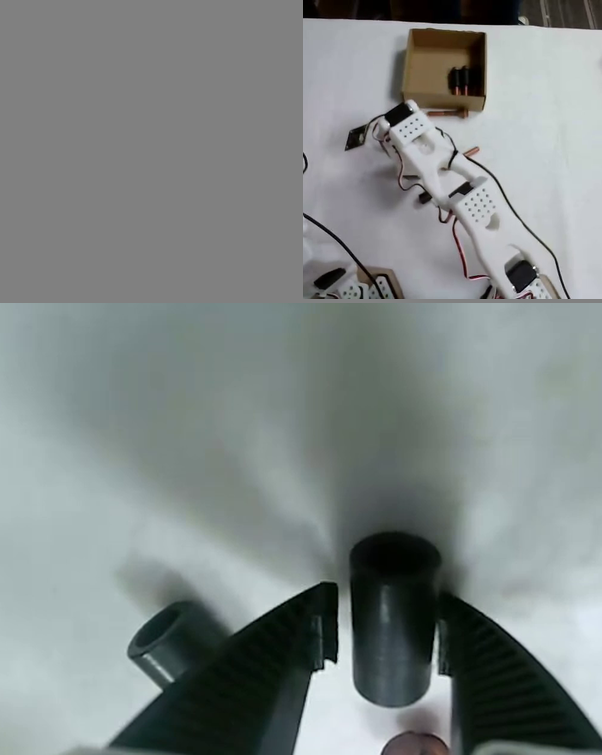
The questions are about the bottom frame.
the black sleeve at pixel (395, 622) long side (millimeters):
41
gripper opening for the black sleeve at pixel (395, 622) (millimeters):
18
